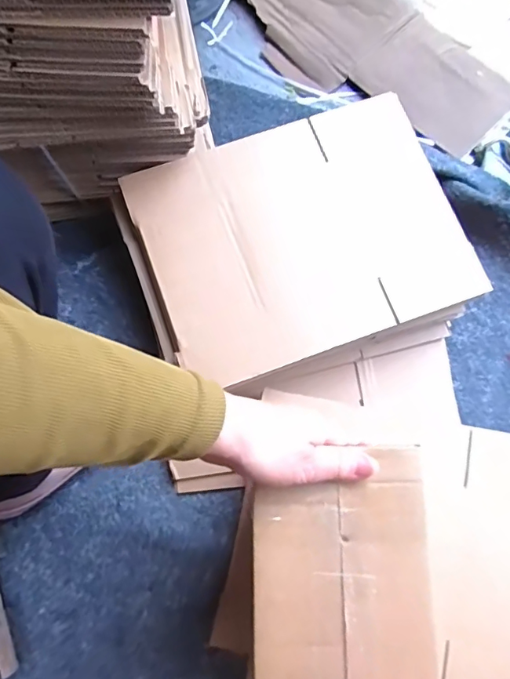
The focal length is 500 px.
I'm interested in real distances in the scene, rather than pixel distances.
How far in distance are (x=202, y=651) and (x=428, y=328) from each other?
48.0 cm

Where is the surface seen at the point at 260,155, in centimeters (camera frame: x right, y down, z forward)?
(0.8, -23.5, 63.5)

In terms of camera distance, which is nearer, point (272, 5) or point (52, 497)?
point (52, 497)

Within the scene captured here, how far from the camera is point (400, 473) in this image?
0.368 m

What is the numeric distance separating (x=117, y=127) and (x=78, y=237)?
0.705ft

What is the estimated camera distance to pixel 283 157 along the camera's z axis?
2.075ft

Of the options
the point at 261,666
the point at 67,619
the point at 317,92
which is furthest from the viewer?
the point at 317,92

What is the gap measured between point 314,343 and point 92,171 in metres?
0.377

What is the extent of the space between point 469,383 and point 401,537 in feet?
1.232

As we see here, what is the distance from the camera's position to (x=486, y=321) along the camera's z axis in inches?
27.43

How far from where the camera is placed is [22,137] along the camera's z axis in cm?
54.7

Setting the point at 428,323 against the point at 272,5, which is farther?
the point at 272,5

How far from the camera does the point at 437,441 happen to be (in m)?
0.608

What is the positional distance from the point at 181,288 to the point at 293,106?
1.233 ft

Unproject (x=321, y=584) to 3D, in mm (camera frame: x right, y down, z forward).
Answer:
(47, 174, 352)

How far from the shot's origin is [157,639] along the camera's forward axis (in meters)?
0.587

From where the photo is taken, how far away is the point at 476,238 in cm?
70.9

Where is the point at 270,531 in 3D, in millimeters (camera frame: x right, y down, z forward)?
(11, 142, 367)

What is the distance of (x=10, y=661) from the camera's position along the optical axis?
0.574 m

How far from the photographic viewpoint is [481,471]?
1.925 feet

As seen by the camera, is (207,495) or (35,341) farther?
(207,495)

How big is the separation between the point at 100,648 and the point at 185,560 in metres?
0.139

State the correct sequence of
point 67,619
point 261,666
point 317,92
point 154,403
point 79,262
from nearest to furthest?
point 154,403
point 261,666
point 67,619
point 79,262
point 317,92
